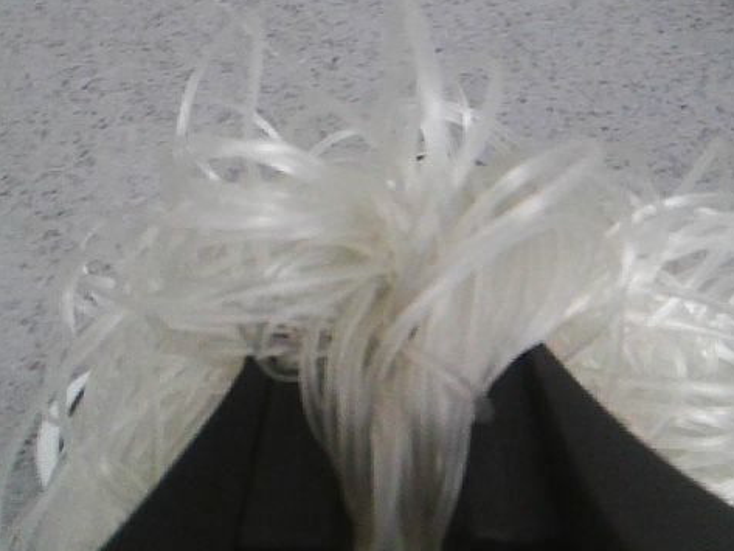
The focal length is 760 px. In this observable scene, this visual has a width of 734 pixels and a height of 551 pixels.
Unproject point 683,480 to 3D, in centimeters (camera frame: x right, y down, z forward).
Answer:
(3.1, 2.0, 7.7)

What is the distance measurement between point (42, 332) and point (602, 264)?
0.568ft

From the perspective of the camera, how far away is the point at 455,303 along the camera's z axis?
0.357 ft

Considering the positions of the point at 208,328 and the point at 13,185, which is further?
the point at 13,185

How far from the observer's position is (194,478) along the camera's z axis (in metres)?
0.081

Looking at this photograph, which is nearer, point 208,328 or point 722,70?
point 208,328

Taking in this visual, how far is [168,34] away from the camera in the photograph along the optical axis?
0.282 m

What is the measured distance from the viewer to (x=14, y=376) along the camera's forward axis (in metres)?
0.226

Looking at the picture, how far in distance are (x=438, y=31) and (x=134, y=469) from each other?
0.207 metres

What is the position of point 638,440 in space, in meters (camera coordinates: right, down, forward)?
(0.029, 0.018, 0.084)

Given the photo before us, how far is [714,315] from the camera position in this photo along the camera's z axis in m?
0.142

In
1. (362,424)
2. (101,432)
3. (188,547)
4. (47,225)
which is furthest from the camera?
(47,225)

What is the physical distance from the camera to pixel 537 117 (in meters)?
0.275

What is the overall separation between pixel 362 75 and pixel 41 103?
0.113 meters

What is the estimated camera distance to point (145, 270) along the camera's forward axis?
5.48 inches

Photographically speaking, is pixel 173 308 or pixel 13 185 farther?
pixel 13 185

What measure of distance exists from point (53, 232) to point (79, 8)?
9.6 cm

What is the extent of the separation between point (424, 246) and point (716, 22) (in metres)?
0.247

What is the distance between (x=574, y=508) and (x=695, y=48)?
0.267 metres

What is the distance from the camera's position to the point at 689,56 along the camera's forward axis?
0.291 meters

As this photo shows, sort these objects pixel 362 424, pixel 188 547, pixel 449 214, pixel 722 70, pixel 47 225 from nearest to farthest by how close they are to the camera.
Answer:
pixel 188 547
pixel 362 424
pixel 449 214
pixel 47 225
pixel 722 70

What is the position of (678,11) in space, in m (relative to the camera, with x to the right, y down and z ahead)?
(0.128, -0.108, 0.301)

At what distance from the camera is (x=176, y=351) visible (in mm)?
130
